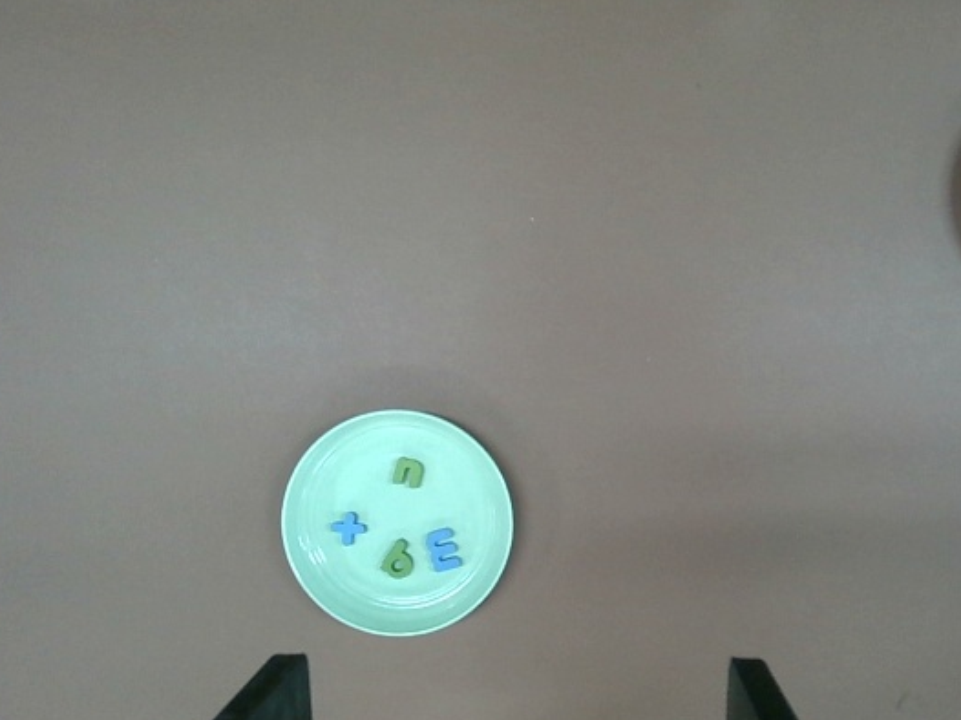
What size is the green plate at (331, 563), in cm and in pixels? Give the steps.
True span ≈ 20.0 cm
Edge pixels: (282, 523), (514, 523)
Span in the image = 514 − 282 = 232 px
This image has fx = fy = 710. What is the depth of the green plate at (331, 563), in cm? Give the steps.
Distance = focal length × true span / span in the image = 710 × 20.0 / 232 = 61.2 cm
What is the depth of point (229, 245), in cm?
61.1
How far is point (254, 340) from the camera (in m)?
0.619
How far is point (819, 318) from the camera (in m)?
0.642
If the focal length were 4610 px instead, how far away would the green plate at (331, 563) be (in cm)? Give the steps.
Distance = focal length × true span / span in the image = 4610 × 20.0 / 232 = 397.4 cm
